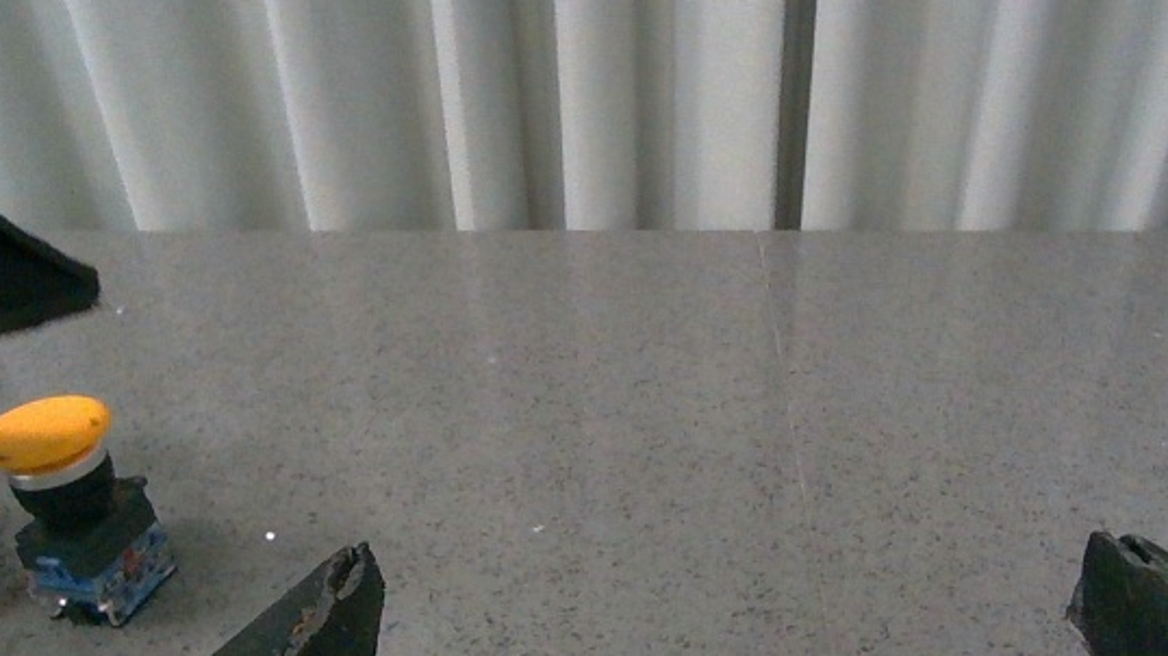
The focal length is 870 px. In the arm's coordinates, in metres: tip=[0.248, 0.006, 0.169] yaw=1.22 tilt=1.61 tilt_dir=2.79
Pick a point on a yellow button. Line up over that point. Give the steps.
Yellow button: at (46, 439)
Where the gripper would land: below the image
Gap right in the image ≈ -0.201 m
Gap up in the image ≈ 0.156 m
Image right, in the arm's axes = (cos(yaw), sin(yaw)) = (cos(1.22), sin(1.22)) = (0.344, 0.939)
Image up, in the arm's axes = (-sin(yaw), cos(yaw)) = (-0.939, 0.344)
Move = gap right × image right + gap up × image up = -0.201 × (0.344, 0.939) + 0.156 × (-0.939, 0.344) = (-0.216, -0.135) m
Target = tip + move = (0.248, 0.006) + (-0.216, -0.135) = (0.032, -0.129) m
Length of the move = √((-0.216)² + (-0.135)²) = 0.255 m
Already lined up (within 0.02 m)? 0.255 ≥ 0.02, so no
